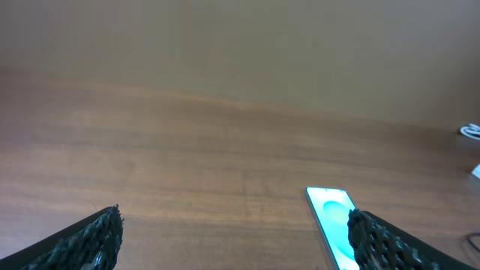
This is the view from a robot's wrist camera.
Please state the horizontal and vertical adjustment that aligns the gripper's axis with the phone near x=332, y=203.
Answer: 0.136 meters to the right, 0.175 meters down
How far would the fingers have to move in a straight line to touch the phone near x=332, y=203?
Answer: 0.303 meters
